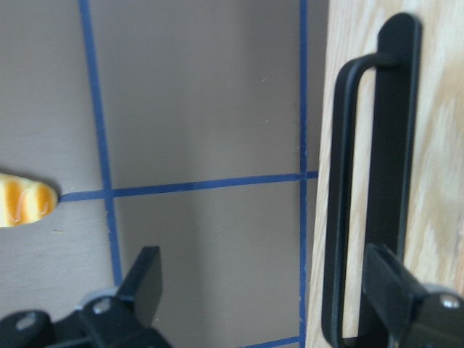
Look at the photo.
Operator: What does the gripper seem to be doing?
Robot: It may be reaching toward part of the wooden panel, but the photo alone doesn't make the task certain.
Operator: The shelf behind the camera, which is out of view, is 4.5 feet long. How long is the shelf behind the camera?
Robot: The shelf is 4.5 feet long.
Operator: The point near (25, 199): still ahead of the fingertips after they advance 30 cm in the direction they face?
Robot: no
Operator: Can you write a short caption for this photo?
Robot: A gripper hovers over a grey surface with blue lines, next to a wooden panel.
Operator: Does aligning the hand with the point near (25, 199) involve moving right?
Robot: no
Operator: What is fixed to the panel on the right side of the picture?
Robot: A black handle
